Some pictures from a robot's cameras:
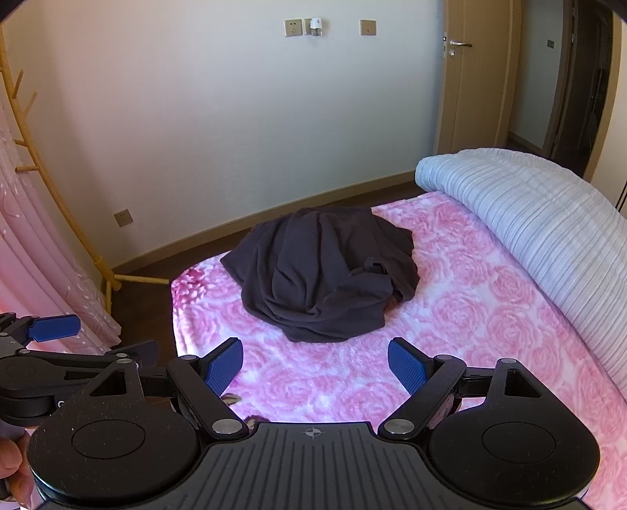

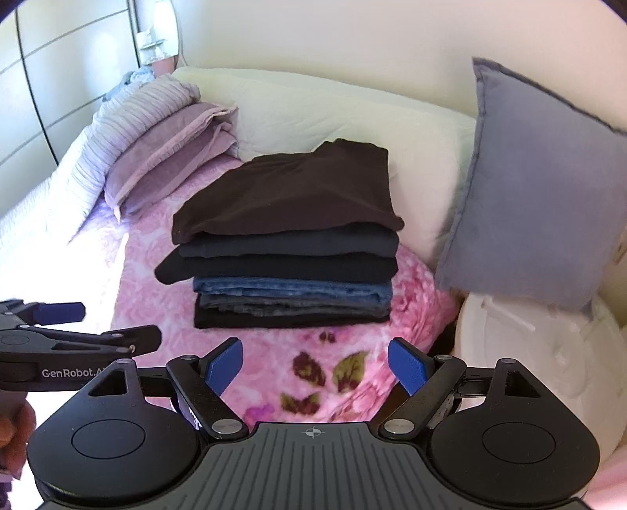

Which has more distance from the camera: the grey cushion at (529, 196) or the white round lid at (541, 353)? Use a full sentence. Measured from the camera, the farther of the white round lid at (541, 353) and the grey cushion at (529, 196) is the white round lid.
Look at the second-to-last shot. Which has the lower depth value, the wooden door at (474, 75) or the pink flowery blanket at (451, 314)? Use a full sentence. The nearer to the camera, of the wooden door at (474, 75) and the pink flowery blanket at (451, 314), is the pink flowery blanket.
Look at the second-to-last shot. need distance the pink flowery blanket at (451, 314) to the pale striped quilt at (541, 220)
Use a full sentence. The direct distance between the pink flowery blanket at (451, 314) and the pale striped quilt at (541, 220) works out to 13.8 inches.
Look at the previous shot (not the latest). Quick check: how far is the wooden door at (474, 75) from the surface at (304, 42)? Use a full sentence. The distance separating the wooden door at (474, 75) and the surface at (304, 42) is roughly 39.7 inches.
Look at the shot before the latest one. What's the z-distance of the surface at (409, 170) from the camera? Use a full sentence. The surface at (409, 170) appears at a camera distance of 63.9 inches.
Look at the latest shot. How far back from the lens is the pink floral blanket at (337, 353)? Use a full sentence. The pink floral blanket at (337, 353) sits 18.6 inches from the camera.
